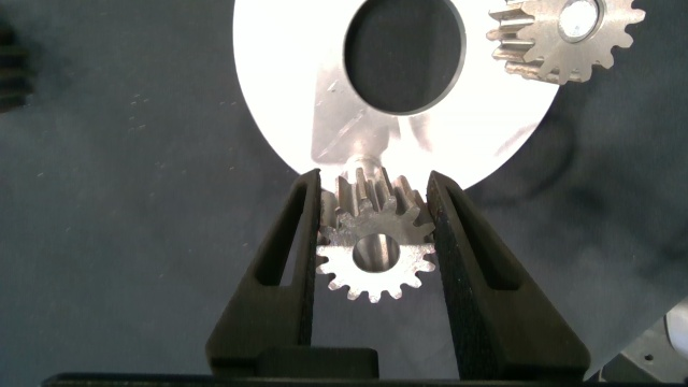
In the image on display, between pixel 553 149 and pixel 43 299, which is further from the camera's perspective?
pixel 43 299

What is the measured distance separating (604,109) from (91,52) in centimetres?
22.9

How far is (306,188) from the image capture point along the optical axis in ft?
0.369

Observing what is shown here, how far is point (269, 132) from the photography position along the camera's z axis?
153 millimetres

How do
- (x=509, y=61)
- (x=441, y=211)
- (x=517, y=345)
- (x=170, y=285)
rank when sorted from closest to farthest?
(x=517, y=345)
(x=441, y=211)
(x=509, y=61)
(x=170, y=285)

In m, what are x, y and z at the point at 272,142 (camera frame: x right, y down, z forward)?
(-0.032, -0.023, 0.155)

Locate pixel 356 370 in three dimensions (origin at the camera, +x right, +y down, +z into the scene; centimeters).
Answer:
(0.2, 3.0, 5.9)

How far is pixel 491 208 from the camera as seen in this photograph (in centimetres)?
18.2

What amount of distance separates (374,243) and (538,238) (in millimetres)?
120

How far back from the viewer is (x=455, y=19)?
0.142 meters

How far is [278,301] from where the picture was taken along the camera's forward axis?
7.3 cm

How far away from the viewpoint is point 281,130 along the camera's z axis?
15.3 cm

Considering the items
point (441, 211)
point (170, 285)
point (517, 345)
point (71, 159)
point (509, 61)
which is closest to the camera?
point (517, 345)

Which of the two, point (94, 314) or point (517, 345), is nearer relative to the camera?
point (517, 345)

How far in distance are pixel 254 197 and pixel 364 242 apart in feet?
0.248

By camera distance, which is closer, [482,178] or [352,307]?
[482,178]

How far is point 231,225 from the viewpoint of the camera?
17.8 centimetres

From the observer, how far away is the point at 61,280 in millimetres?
187

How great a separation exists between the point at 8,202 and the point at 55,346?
95 mm

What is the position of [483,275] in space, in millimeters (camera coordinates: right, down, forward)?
(32, 19, 81)

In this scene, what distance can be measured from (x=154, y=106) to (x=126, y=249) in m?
0.080

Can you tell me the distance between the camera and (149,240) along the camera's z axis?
180 mm

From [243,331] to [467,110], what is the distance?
0.129 m
